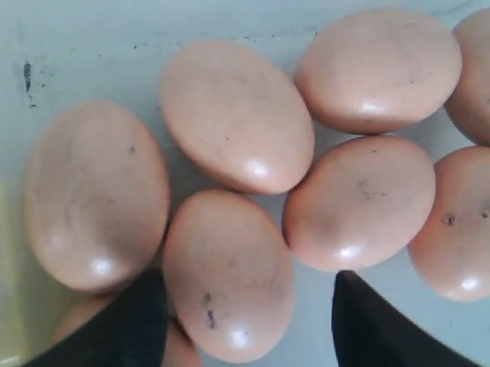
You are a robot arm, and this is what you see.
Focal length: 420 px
<question>Quick one: depth of the smooth brown egg at (96,191)? Roughly is fine.</question>
<answer>113 millimetres</answer>
<question>Okay, and how long is the smooth brown egg at (96,191)? Roughly is fine.</question>
<answer>54 millimetres</answer>
